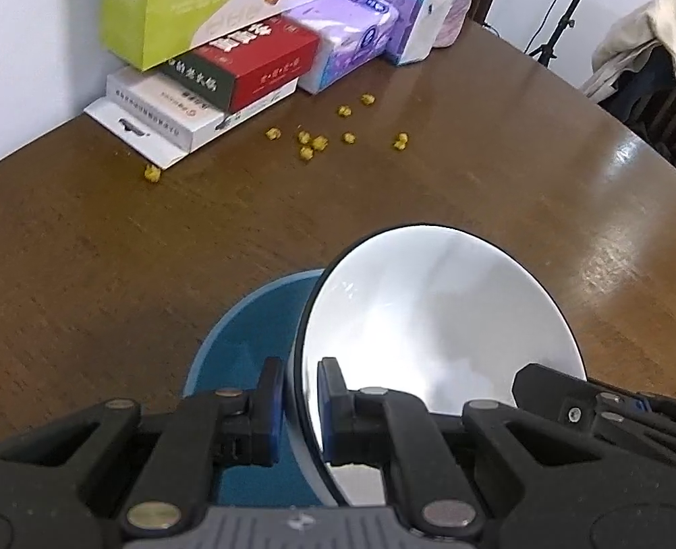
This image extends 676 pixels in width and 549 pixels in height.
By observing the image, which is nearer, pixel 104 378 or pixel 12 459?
pixel 12 459

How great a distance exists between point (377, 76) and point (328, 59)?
104 mm

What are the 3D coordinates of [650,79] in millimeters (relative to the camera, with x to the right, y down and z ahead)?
(879, -521, 1132)

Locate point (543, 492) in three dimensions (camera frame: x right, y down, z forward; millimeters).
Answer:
(30, 32, 65)

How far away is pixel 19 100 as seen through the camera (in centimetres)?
28.3

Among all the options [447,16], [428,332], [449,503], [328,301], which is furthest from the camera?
[447,16]

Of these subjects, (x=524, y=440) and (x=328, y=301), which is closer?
(x=524, y=440)

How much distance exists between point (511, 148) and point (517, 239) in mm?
138

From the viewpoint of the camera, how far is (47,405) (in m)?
0.220

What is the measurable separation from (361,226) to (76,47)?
0.246 metres

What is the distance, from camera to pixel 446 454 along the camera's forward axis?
0.079m

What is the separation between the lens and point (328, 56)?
1.315 ft

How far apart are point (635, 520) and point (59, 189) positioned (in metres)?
0.340

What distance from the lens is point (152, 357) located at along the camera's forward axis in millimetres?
255

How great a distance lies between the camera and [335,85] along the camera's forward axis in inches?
18.07

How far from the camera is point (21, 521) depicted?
5.2cm

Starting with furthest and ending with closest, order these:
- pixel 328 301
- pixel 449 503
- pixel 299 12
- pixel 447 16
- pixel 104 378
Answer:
pixel 447 16
pixel 299 12
pixel 104 378
pixel 328 301
pixel 449 503

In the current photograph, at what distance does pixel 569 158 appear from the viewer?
53.2 cm

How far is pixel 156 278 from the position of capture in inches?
11.14

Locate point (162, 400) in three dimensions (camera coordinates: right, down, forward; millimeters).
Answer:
(-89, 66, 243)

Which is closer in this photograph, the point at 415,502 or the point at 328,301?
the point at 415,502

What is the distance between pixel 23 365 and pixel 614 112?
58.08 inches

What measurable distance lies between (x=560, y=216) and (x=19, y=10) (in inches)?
18.74
